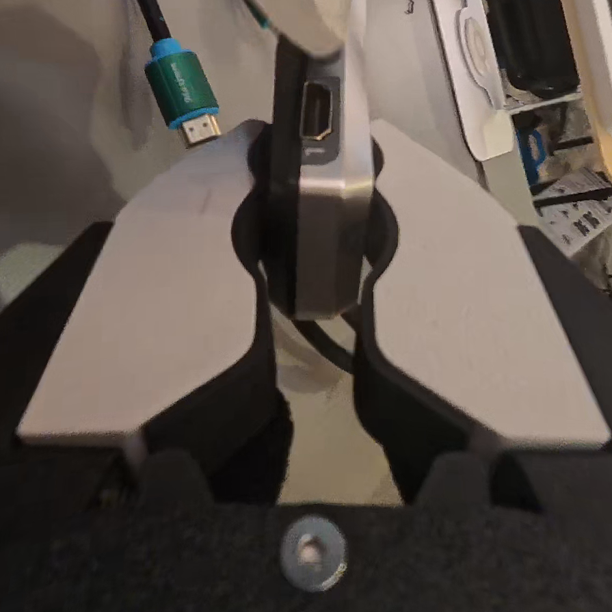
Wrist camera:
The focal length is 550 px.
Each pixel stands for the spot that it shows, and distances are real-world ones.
Input: Distance, the point at (593,208) to the point at (327,136)?
Output: About 97 inches.
Input: Quick one: how much further out is the point at (271,57) than the point at (193,117)?
Output: About 3 inches.
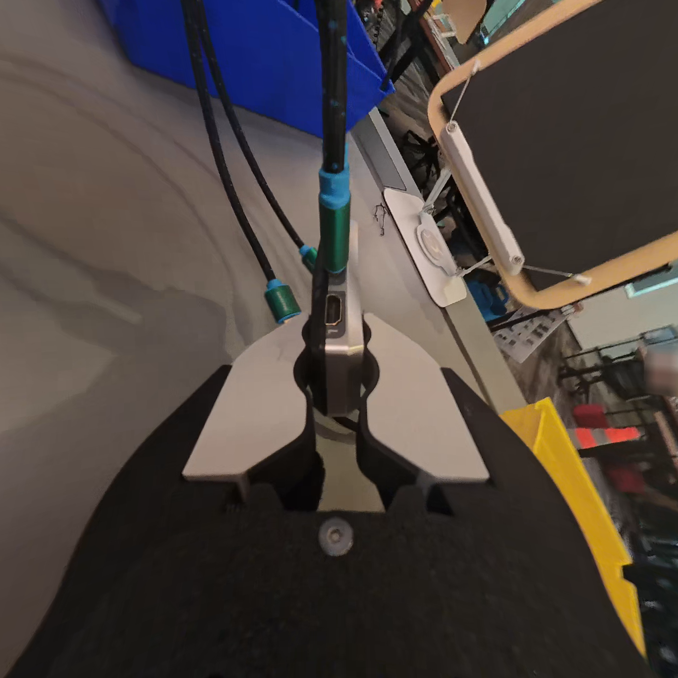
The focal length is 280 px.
Input: Distance, the point at (653,624) to the point at (214,190)?
Output: About 127 inches.
Input: Quick one: how much further out is the point at (653,624) than the point at (301,120)?
Output: About 56 inches.
